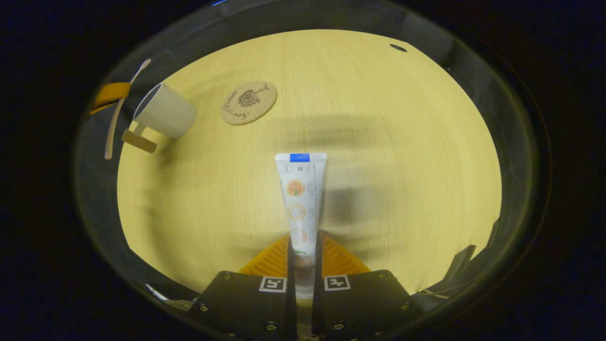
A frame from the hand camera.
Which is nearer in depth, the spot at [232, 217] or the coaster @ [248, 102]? The spot at [232, 217]
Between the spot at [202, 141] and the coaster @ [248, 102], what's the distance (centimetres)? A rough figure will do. 9 cm
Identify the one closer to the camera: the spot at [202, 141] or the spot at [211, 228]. The spot at [211, 228]
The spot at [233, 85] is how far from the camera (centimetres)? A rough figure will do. 20 cm
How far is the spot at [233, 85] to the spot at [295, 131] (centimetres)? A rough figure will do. 17 cm
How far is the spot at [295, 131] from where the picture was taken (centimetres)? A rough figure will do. 17 cm
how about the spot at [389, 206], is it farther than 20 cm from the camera No
